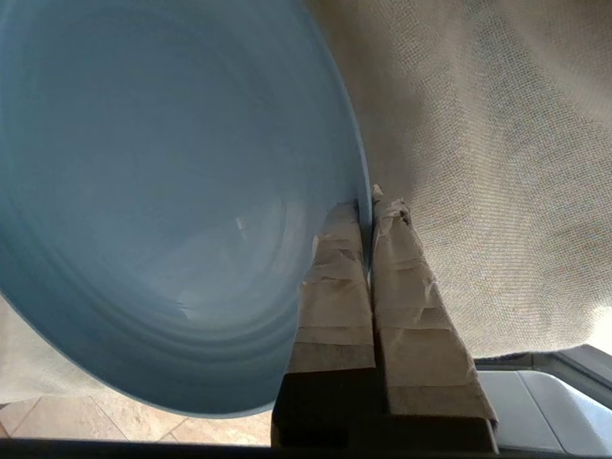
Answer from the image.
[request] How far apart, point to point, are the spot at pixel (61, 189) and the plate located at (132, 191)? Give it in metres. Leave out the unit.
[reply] 0.032
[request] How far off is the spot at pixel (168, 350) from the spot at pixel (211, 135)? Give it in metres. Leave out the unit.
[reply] 0.104
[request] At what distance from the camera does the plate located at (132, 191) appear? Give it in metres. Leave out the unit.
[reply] 0.188
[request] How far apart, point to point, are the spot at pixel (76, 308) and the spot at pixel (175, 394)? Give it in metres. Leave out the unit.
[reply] 0.063
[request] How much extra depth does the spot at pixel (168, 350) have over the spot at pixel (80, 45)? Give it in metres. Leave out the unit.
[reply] 0.036
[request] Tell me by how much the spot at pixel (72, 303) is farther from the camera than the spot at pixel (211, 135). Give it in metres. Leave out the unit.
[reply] 0.034
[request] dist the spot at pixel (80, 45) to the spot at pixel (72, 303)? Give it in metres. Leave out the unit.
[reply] 0.114
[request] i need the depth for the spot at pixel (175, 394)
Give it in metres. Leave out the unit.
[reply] 0.188
